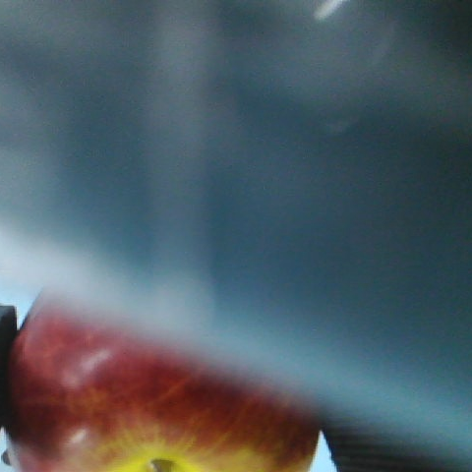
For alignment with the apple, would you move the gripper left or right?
left
